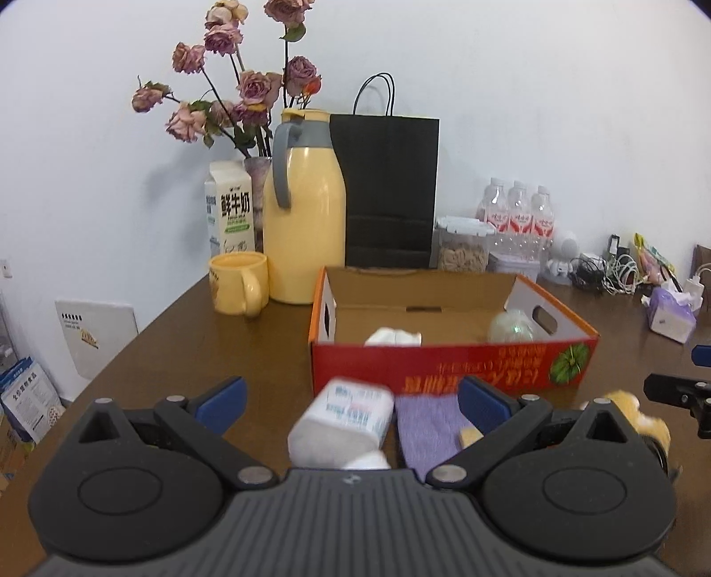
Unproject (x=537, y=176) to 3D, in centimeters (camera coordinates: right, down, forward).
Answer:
(45.2, -29.4, 68.5)

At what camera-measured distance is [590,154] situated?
64.8cm

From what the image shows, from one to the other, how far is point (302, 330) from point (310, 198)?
19.8 centimetres

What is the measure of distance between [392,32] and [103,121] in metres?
0.81

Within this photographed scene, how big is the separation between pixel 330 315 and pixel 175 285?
1.930 ft

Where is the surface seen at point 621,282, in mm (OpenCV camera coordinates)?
(717, -39, 673)

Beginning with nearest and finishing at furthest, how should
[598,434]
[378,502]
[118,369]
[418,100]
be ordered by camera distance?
[378,502]
[598,434]
[118,369]
[418,100]

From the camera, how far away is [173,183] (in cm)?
71.8

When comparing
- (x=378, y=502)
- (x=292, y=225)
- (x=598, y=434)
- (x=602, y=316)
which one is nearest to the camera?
(x=378, y=502)

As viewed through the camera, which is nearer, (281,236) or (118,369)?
(118,369)

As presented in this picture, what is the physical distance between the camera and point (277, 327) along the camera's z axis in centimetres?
46.6

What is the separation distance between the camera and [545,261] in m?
0.73

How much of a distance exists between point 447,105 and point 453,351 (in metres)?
0.60

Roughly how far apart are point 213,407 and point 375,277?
0.42m

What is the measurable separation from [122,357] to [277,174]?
332 millimetres

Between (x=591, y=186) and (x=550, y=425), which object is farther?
(x=591, y=186)

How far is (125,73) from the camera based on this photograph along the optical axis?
23.31 inches

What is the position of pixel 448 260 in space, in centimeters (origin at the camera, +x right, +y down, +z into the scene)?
(18.8, -7.2, 63.9)

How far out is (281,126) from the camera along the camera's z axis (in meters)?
0.41

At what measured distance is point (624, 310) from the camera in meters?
0.56

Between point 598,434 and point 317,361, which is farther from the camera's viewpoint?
point 317,361

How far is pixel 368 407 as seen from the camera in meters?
0.26

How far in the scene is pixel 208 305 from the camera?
1.724ft
